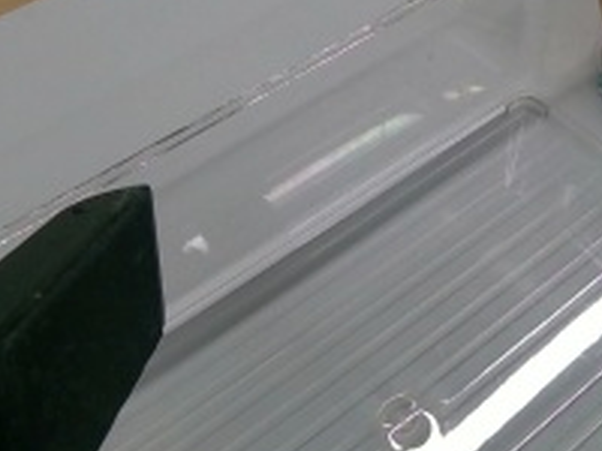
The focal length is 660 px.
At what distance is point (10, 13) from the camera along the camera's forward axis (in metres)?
0.358

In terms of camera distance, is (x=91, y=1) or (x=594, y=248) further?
(x=91, y=1)

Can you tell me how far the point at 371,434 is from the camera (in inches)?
7.90

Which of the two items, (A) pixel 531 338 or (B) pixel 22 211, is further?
(B) pixel 22 211

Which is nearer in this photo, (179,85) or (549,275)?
(549,275)

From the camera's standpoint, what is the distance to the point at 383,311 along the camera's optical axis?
0.729 feet

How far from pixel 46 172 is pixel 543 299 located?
207mm

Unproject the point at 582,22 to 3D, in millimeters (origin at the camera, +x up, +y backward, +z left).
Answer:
(78, -237, -108)

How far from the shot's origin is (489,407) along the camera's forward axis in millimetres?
198

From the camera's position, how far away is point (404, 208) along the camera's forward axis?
0.799ft

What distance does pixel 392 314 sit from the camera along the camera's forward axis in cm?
22.1

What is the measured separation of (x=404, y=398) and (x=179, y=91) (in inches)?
6.82

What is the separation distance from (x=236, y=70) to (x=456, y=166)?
115mm

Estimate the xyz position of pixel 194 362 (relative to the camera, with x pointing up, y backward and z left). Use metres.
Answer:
(-0.045, -0.225, 0.035)

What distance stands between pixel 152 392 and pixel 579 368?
0.448ft

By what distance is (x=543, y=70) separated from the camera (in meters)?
0.250

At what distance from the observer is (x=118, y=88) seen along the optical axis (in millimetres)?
309

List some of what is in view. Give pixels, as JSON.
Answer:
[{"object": "clear plastic tray", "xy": [332, 55]}]
